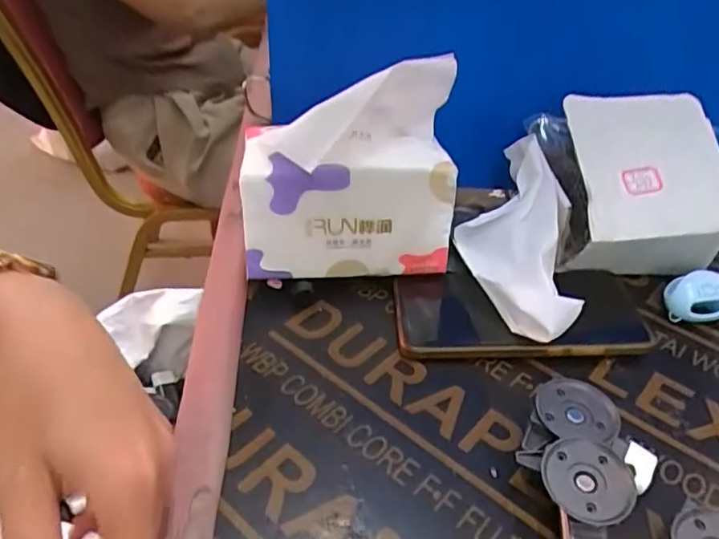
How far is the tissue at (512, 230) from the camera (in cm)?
40.8
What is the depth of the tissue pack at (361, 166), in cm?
40.5
